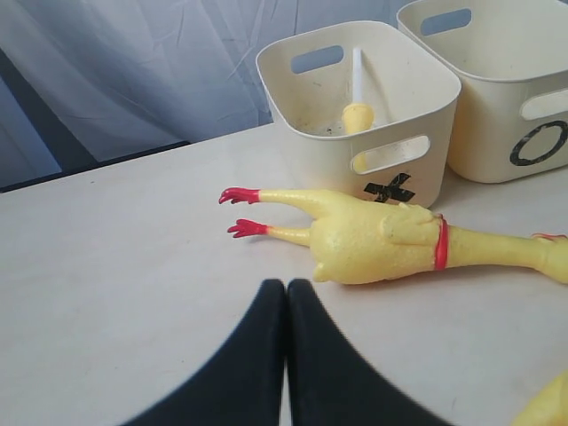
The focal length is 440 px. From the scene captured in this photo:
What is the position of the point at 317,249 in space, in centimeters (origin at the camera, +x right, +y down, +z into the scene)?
(3.2, 5.4, 41.2)

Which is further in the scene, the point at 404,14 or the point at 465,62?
the point at 465,62

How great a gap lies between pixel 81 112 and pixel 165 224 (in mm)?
492

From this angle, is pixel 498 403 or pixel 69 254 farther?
pixel 69 254

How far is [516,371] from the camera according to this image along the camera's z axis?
1.180 feet

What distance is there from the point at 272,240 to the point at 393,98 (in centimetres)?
25.3

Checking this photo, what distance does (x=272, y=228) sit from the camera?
483mm

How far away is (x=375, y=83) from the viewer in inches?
23.95

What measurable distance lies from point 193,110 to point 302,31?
258 mm

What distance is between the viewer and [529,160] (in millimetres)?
494

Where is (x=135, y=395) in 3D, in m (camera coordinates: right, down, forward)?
(-0.133, 0.182, 0.396)

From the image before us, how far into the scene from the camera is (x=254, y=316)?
0.093 meters

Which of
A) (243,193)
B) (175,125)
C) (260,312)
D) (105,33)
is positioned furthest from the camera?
(175,125)

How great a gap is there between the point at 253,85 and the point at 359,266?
514 mm

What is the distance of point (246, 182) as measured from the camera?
59.5cm

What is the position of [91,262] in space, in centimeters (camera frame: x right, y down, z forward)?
(-23.0, 8.3, 52.9)

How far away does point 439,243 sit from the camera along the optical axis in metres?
0.391

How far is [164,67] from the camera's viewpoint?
2.570 feet

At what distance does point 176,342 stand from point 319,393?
39.7 cm

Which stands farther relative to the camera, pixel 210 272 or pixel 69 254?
pixel 69 254

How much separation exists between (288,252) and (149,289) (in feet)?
0.521

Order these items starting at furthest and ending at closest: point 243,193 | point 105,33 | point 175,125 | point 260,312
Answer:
1. point 175,125
2. point 105,33
3. point 243,193
4. point 260,312

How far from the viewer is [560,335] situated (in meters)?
0.376
